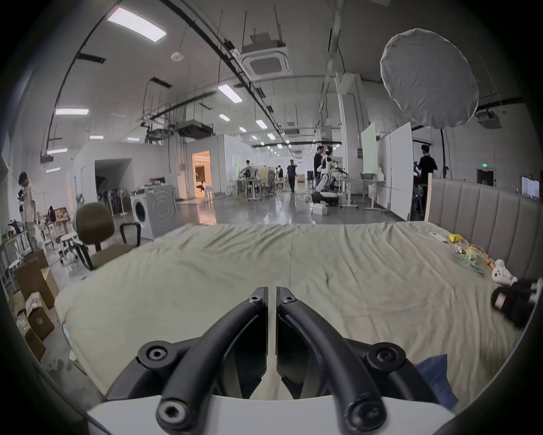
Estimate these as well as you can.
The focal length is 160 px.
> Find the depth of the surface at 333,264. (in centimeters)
55.5 centimetres
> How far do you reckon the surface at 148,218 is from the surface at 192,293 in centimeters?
222.1 centimetres
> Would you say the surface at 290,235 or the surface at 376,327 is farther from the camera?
The surface at 290,235
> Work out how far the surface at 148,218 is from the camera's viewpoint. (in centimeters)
195.3 centimetres
